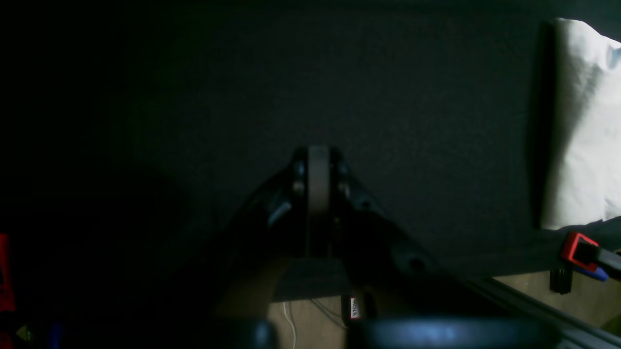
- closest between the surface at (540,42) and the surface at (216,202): the surface at (216,202)
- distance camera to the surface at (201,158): 18.4 cm
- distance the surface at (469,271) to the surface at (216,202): 21.6 cm
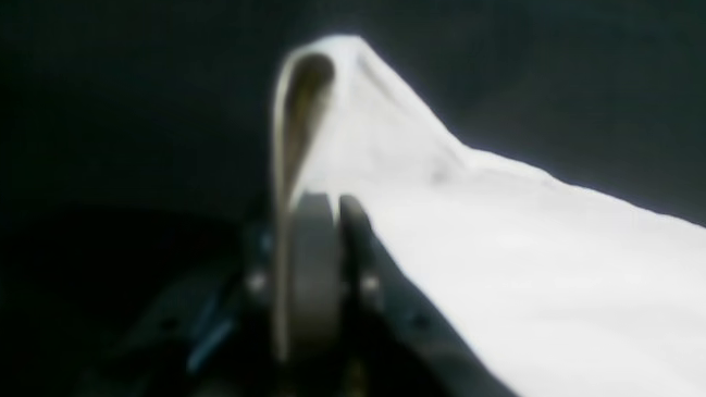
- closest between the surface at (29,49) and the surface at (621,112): the surface at (29,49)
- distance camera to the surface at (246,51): 22.7 cm
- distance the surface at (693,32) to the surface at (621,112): 7.3 cm
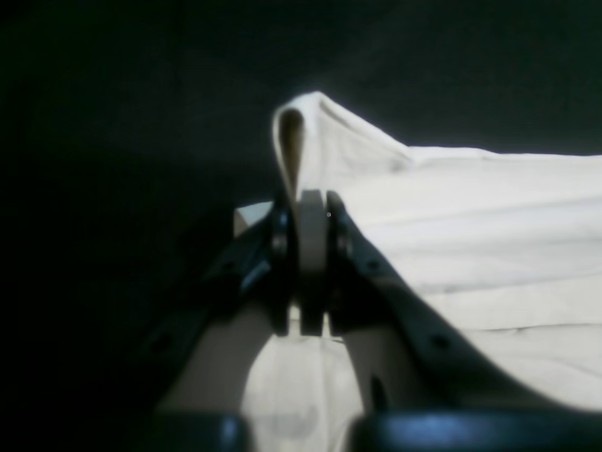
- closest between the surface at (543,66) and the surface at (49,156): the surface at (49,156)
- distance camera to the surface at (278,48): 20.2 cm
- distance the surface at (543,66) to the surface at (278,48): 17.6 cm
